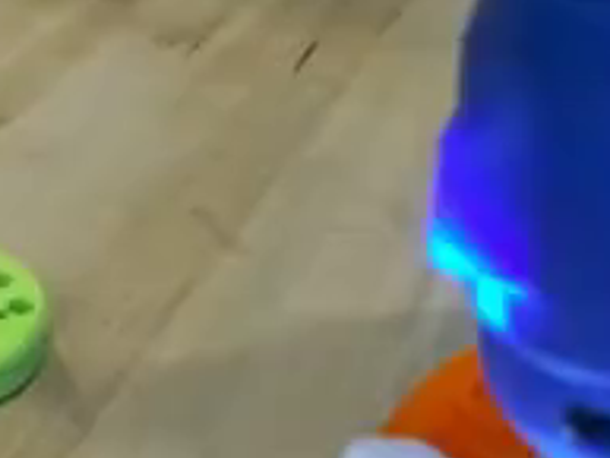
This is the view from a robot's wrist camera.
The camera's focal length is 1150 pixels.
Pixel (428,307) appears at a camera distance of 20 in.
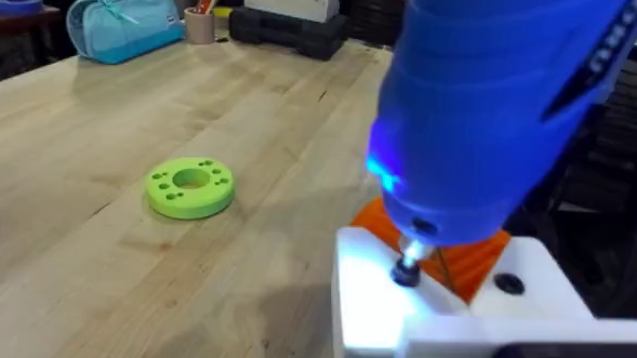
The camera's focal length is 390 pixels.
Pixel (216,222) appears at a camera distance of 16 in.
